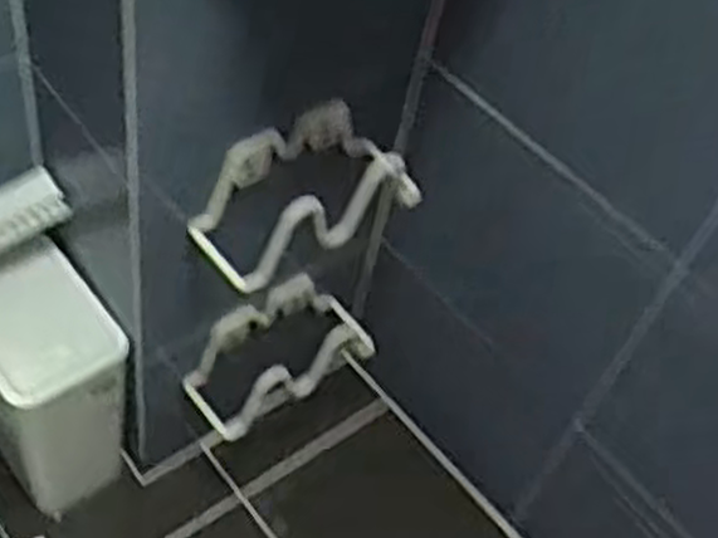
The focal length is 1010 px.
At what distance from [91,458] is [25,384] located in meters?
0.24

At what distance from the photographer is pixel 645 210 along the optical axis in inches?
39.25

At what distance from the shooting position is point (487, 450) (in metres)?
1.41

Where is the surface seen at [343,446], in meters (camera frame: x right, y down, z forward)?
(-0.024, 0.277, 1.564)

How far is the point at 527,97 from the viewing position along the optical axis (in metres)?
1.05

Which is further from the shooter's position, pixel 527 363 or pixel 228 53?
pixel 527 363

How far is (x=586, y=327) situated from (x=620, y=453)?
0.18 metres

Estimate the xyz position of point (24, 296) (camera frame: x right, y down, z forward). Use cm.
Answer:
(-38.8, 3.1, 113.6)

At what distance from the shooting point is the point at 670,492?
1.24 m

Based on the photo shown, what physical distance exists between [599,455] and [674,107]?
0.49m

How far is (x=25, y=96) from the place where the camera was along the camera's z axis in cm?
105.7

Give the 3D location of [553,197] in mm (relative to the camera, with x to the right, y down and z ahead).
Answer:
(204, -74, 1090)

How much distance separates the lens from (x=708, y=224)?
0.94m

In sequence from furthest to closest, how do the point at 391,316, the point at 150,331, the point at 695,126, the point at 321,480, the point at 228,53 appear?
the point at 321,480, the point at 391,316, the point at 150,331, the point at 228,53, the point at 695,126

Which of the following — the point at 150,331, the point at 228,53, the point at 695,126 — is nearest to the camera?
the point at 695,126

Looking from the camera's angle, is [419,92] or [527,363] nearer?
[419,92]

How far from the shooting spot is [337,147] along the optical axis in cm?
113.2

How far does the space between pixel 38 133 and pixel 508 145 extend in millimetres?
511

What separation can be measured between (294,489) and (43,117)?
777mm

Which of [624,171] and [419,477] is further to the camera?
[419,477]

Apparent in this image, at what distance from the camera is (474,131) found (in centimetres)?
112.3

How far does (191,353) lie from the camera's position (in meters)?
1.24

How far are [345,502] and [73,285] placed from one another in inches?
24.43
